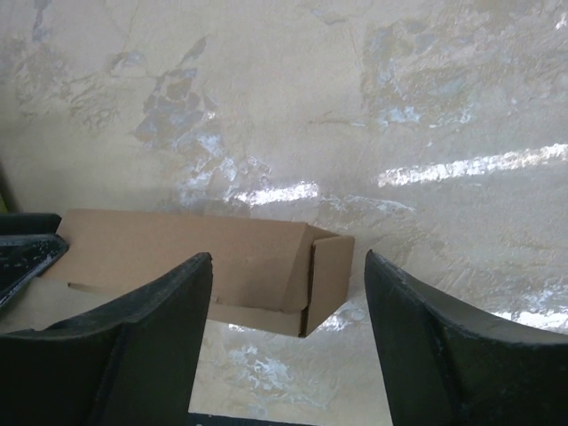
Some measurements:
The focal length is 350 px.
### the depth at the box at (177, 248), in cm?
19.1 centimeters, roughly.

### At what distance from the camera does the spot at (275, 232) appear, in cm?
About 17.3 centimeters from the camera.

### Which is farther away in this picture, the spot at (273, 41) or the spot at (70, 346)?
That would be the spot at (273, 41).

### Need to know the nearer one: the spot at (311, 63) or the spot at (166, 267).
The spot at (166, 267) is in front.

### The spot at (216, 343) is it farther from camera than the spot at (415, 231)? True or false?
True

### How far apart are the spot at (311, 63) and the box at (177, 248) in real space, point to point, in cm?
Best guess: 18.2 centimeters.

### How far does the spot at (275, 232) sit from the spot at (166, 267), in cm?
Roughly 6.5 centimeters.

